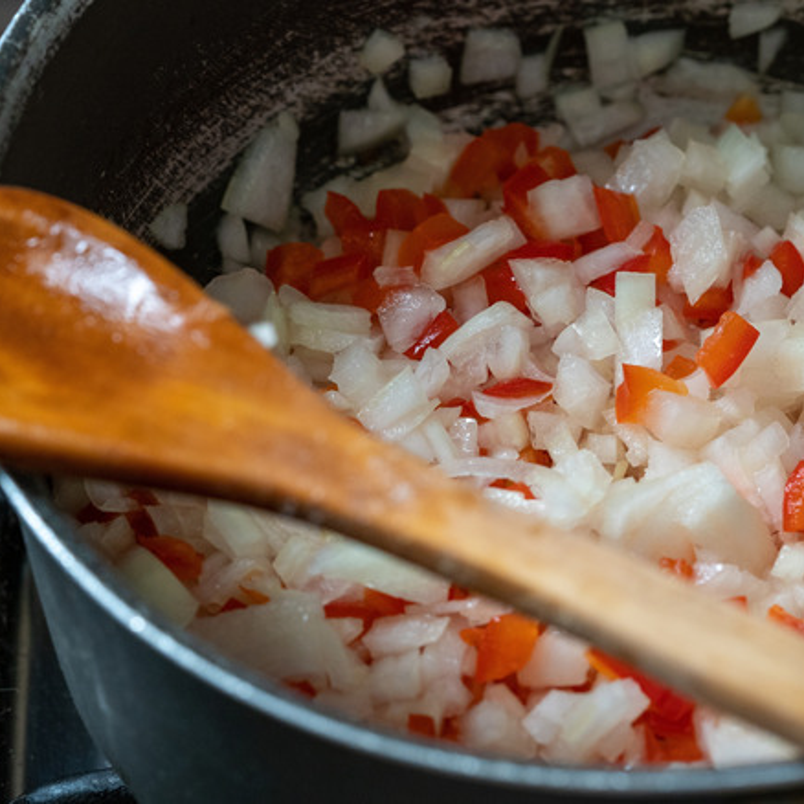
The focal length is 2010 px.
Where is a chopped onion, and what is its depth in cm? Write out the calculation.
Location: (265, 175)
Edges: (252, 221), (287, 112)
Size in pixels = √((287 - 252)² + (221 - 112)²) = 114 px
Physical size ≈ 1.9 cm
Distance from the camera = focal length × physical size / size in pixels = 2010 × 1.9 / 114 = 33.5 cm
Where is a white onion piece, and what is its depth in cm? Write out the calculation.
Location: (281, 639)
Edges: (193, 621), (355, 659)
Size in pixels = √((355 - 193)² + (659 - 621)²) = 166 px
Physical size ≈ 2.3 cm
Distance from the camera = focal length × physical size / size in pixels = 2010 × 2.3 / 166 = 27.8 cm
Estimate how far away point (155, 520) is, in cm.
29.8
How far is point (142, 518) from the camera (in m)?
0.298
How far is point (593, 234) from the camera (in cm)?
34.4
